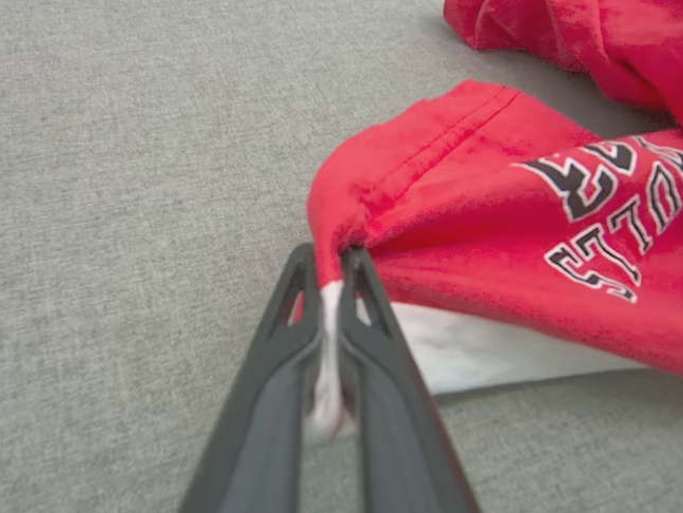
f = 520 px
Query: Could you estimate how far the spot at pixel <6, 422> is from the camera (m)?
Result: 0.113 metres
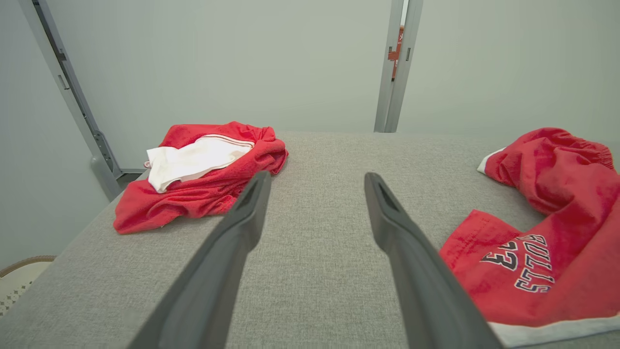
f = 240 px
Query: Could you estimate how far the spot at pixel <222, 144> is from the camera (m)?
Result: 0.327 metres
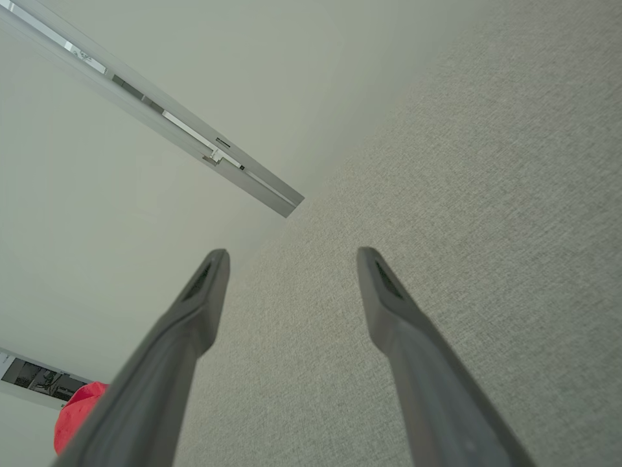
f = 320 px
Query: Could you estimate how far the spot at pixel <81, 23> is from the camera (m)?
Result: 0.559 metres
